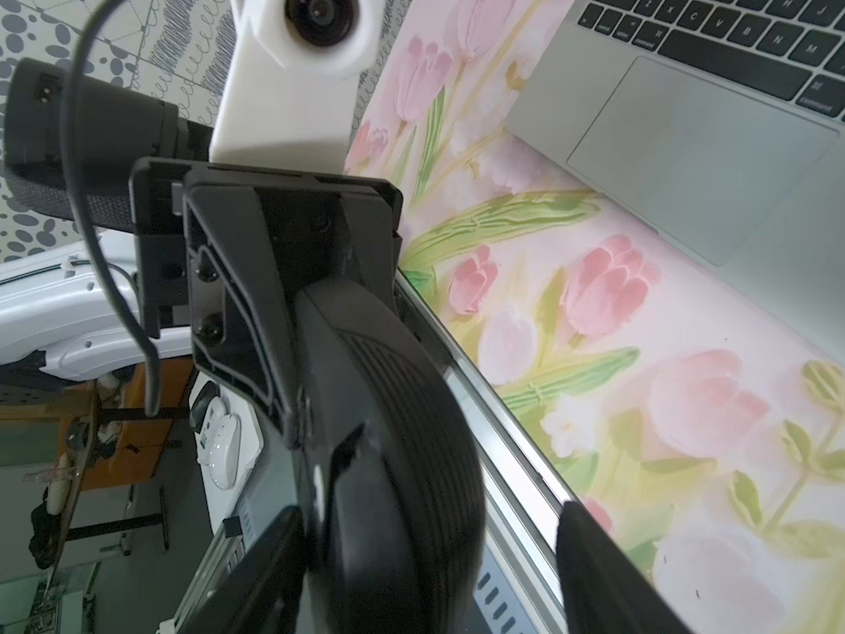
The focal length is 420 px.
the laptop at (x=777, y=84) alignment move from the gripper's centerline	8.0 inches right, 3.2 inches up
